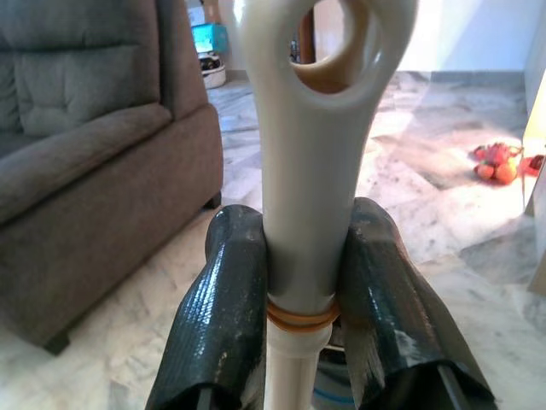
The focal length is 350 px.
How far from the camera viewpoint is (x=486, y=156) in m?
1.501

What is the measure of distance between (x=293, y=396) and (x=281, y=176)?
0.093 metres

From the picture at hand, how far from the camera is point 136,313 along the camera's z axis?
1115mm

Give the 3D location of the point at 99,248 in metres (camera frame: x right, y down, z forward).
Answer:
(-0.498, 0.134, 0.989)

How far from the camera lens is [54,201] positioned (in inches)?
34.24

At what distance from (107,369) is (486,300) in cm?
108.8

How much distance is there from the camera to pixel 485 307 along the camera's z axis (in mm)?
972

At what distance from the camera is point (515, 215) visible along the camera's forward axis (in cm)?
127.4

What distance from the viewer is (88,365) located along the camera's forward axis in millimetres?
981

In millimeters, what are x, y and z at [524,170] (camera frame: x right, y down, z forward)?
(1062, -133, 1470)

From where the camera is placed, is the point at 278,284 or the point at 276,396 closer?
the point at 278,284

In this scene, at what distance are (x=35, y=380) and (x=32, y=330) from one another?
0.173m

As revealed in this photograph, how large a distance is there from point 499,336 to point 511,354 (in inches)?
1.89

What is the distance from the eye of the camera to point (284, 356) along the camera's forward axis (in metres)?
0.106

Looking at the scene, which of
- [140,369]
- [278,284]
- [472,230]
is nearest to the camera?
[278,284]

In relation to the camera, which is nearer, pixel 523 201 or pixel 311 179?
pixel 311 179

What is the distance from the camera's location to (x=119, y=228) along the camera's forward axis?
1033 mm

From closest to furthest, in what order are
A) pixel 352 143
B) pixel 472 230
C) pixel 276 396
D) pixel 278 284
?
pixel 352 143 < pixel 278 284 < pixel 276 396 < pixel 472 230

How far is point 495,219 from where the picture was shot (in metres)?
1.267

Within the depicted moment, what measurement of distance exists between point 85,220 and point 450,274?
3.558 ft

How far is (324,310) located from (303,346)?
0.054 feet

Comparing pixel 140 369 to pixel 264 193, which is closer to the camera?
pixel 264 193

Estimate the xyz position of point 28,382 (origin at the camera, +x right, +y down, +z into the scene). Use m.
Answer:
(-0.678, 0.499, 0.962)
